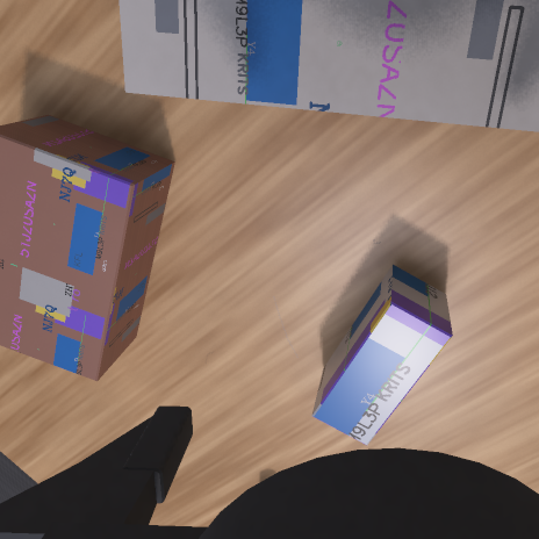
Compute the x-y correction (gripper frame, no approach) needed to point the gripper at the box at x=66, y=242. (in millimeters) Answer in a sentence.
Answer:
Before approaching the box at x=66, y=242, the arm must first move 125 millimeters left and 23 millimeters up.
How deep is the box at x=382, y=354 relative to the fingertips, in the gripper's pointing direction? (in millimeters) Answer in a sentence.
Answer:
The approach depth from the fingertips to the box at x=382, y=354 is about 94 millimeters.
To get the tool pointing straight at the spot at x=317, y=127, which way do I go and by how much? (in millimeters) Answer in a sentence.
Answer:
The alignment correction needed for the spot at x=317, y=127 in the gripper's own frame is 17 millimeters left and 70 millimeters up.
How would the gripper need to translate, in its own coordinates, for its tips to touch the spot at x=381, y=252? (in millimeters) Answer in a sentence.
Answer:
For the tool tip to get to the spot at x=381, y=252, move it 14 millimeters right, 11 millimeters up and 133 millimeters forward.
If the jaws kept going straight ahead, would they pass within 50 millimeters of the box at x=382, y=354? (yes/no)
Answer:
Yes.
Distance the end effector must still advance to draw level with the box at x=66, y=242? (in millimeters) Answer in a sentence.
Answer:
The approach depth from the fingertips to the box at x=66, y=242 is about 102 millimeters.
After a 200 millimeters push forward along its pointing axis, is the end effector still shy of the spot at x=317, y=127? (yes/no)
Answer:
No.
